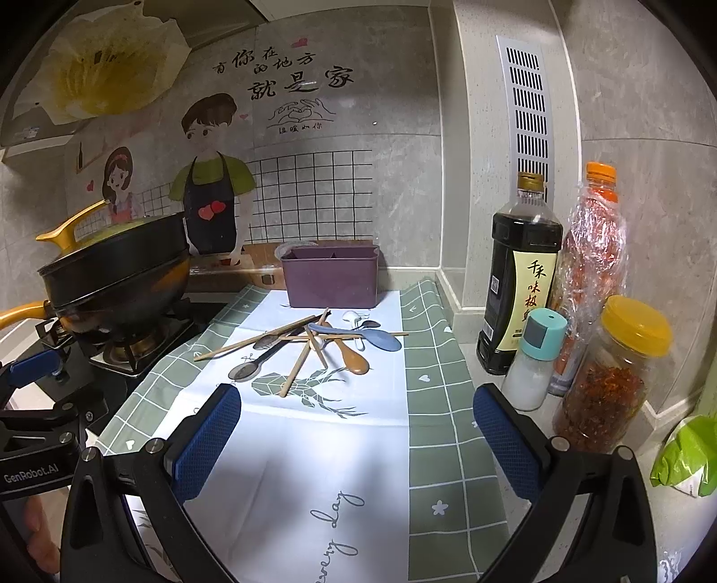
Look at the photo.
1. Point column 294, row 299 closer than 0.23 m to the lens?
no
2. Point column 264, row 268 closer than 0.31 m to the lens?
no
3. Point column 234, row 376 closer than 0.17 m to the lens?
no
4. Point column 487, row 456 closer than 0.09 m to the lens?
no
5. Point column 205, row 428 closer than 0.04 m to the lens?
no
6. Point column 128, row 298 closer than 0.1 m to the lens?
no
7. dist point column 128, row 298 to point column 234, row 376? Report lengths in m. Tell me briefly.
The distance of point column 128, row 298 from point column 234, row 376 is about 0.193 m.
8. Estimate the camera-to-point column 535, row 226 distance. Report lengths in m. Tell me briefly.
From the lens, point column 535, row 226 is about 0.248 m away.
